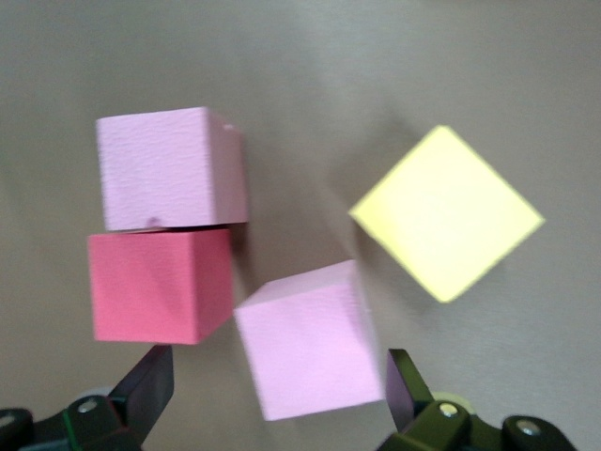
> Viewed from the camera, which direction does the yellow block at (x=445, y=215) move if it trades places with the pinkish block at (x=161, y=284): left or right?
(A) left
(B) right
A
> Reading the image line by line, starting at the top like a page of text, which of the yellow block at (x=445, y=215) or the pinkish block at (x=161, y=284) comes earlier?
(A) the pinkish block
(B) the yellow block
B
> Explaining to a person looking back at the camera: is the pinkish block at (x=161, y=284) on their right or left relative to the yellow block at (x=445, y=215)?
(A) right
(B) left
A
